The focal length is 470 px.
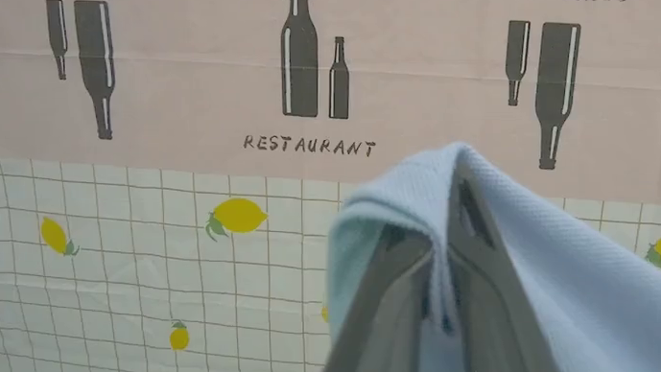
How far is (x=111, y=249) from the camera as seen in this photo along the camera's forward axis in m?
0.74

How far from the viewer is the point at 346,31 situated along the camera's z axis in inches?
22.33

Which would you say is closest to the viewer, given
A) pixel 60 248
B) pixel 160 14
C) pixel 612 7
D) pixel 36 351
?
pixel 612 7

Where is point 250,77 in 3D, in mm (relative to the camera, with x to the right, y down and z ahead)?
(-99, -141, 614)

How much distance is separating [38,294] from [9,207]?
0.14 m

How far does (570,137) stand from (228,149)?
0.44m

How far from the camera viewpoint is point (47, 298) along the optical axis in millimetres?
800

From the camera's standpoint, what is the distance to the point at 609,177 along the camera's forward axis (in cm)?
53.8

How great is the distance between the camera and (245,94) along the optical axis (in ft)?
2.04

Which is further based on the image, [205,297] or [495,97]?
[205,297]

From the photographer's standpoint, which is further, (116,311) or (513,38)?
(116,311)

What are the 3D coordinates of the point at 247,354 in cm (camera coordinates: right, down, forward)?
(-11.7, 24.6, 74.3)

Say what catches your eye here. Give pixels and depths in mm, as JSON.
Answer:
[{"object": "upright printed sheet", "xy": [386, 37], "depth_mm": 558}]

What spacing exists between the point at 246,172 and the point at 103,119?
0.675 feet

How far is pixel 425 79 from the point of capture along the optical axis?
561 millimetres

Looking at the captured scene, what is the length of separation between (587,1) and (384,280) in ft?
1.83

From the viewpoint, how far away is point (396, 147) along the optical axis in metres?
0.59

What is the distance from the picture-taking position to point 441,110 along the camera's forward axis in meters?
0.57
